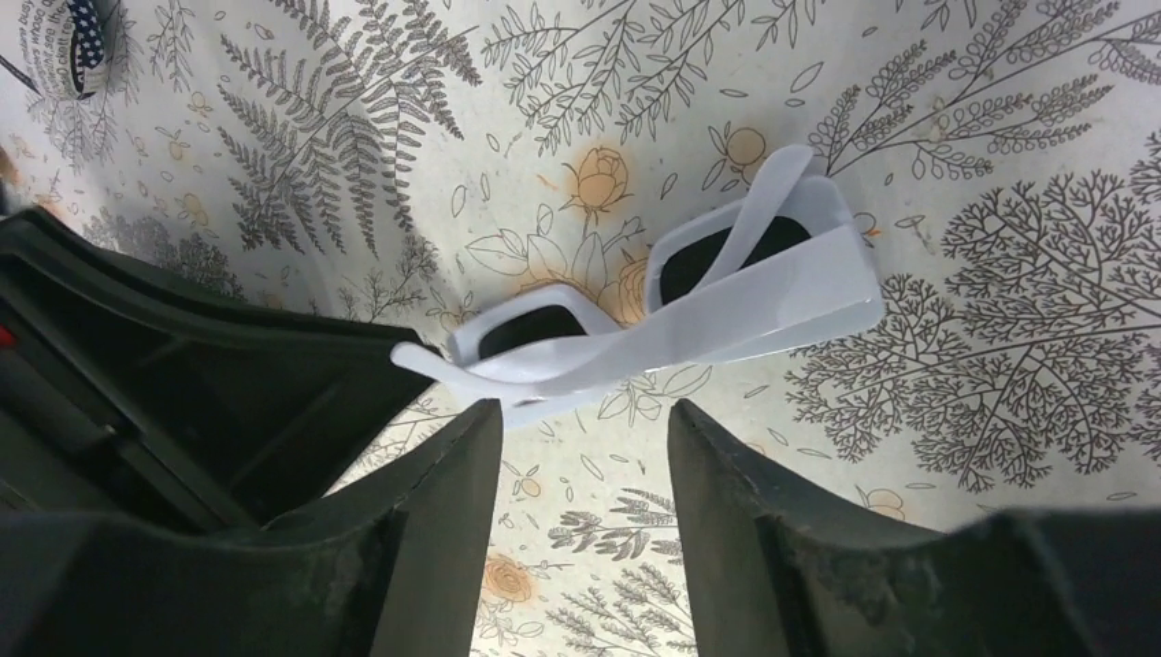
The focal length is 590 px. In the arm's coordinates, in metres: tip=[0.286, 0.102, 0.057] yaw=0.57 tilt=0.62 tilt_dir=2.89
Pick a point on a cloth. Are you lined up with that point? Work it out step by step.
Cloth: pixel (385, 160)
Going straight down, the gripper lands at: (617, 371)
Offset right in the picture ≈ -0.107 m
Offset up in the picture ≈ 0.048 m
Picture right, in the arm's axes = (cos(yaw), sin(yaw)) = (cos(0.57), sin(0.57)) = (0.842, 0.540)
Picture up, in the arm's axes = (-sin(yaw), cos(yaw)) = (-0.540, 0.842)
Move = offset right × picture right + offset up × picture up = -0.107 × (0.842, 0.540) + 0.048 × (-0.540, 0.842) = (-0.116, -0.017) m
Goal = tip + move = (0.286, 0.102) + (-0.116, -0.017) = (0.170, 0.085) m
Length of the move = √((-0.116)² + (-0.017)²) = 0.117 m
Lined up (within 0.02 m)? 0.117 ≥ 0.02, so no
